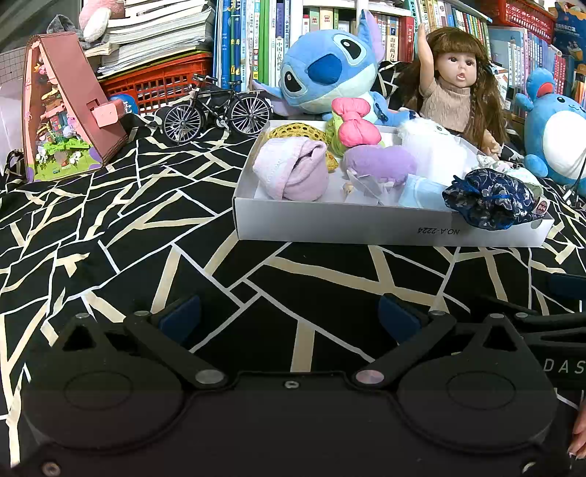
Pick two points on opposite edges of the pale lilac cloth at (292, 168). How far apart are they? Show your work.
Real span ≈ 6.0 cm
Opposite edges: (253, 168), (327, 168)
Span in pixels = 327 - 253 = 74 px
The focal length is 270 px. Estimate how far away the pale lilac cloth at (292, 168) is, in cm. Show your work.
Depth = focal length * real span / span in pixels = 270 * 6.0 / 74 = 21.9 cm
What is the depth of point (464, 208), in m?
0.161
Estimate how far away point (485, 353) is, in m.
0.056
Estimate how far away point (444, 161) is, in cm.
23.3
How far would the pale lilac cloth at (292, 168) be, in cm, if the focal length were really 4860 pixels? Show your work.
Depth = focal length * real span / span in pixels = 4860 * 6.0 / 74 = 394.1 cm
